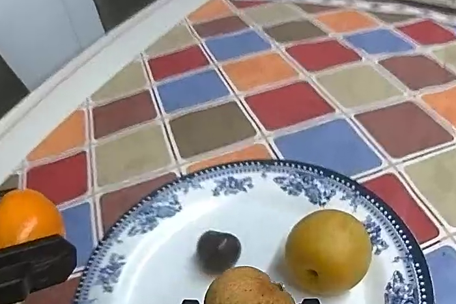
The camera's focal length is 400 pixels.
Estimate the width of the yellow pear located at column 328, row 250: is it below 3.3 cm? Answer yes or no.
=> no
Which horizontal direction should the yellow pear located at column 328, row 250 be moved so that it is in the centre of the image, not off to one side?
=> left
